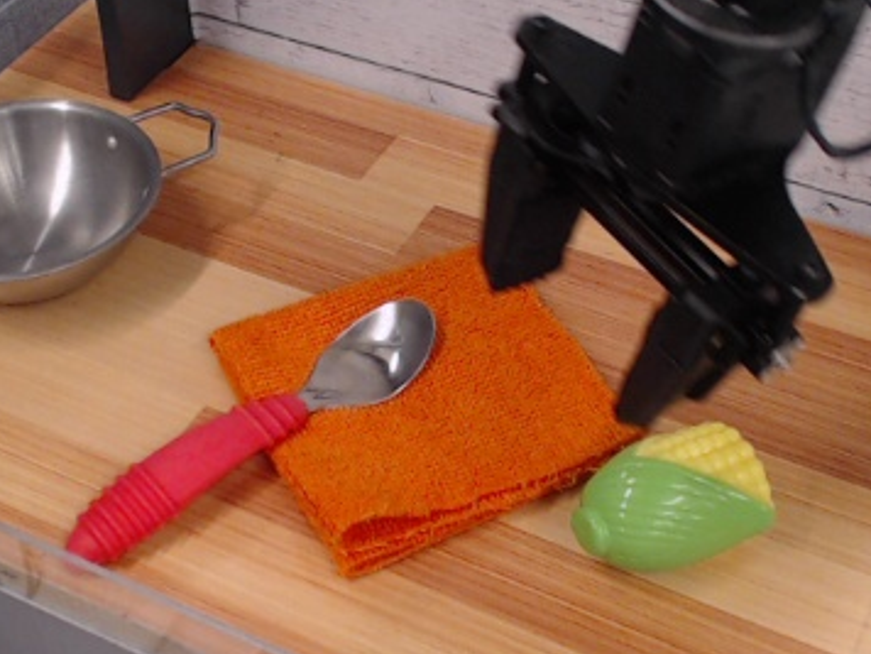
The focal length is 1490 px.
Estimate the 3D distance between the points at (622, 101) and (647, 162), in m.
0.015
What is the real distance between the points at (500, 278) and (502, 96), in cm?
4.9
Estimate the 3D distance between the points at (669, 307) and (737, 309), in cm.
1.6
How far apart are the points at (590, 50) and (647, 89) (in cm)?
4.1
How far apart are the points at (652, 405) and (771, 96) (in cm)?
7.9
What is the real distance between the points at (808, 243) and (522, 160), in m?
0.074
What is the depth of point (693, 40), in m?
0.302
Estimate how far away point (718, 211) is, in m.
0.332
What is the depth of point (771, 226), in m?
0.332
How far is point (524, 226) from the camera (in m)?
0.386
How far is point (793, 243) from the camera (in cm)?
32.9
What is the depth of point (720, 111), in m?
0.318
